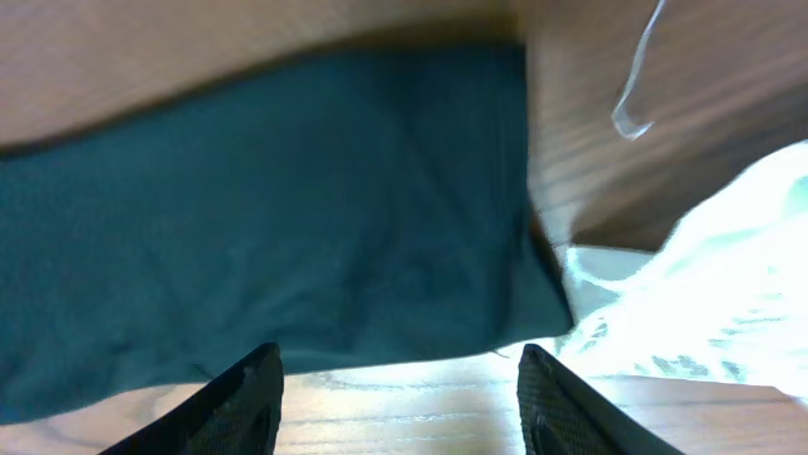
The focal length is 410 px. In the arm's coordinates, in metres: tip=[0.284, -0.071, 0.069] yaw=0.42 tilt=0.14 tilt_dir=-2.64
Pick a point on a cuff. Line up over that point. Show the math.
Cuff: at (316, 216)
Where the gripper would land: (428, 227)
Error right in the image ≈ -0.048 m
Error up in the image ≈ 0.001 m
Image right, in the arm's axes = (cos(yaw), sin(yaw)) = (cos(0.42), sin(0.42)) = (0.913, 0.408)
Image up, in the arm's axes = (-sin(yaw), cos(yaw)) = (-0.408, 0.913)
Move = error right × image right + error up × image up = -0.048 × (0.913, 0.408) + 0.001 × (-0.408, 0.913) = (-0.044, -0.019) m
Target = tip + move = (0.284, -0.071) + (-0.044, -0.019) = (0.240, -0.090) m
Distance to move = √((-0.044)² + (-0.019)²) = 0.048 m
Lined up before moving (within 0.02 m)? 0.048 ≥ 0.02, so no
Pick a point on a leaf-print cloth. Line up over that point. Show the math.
Leaf-print cloth: at (707, 291)
Where the gripper would land: (428, 227)
Error right in the image ≈ 0.097 m
Error up in the image ≈ -0.007 m
Image right, in the arm's axes = (cos(yaw), sin(yaw)) = (cos(0.42), sin(0.42)) = (0.913, 0.408)
Image up, in the arm's axes = (-sin(yaw), cos(yaw)) = (-0.408, 0.913)
Move = error right × image right + error up × image up = 0.097 × (0.913, 0.408) + (-0.007) × (-0.408, 0.913) = (0.091, 0.033) m
Target = tip + move = (0.284, -0.071) + (0.091, 0.033) = (0.375, -0.038) m
Distance to move = √(0.091² + 0.033²) = 0.097 m
Lined up before moving (within 0.02 m)? 0.097 ≥ 0.02, so no
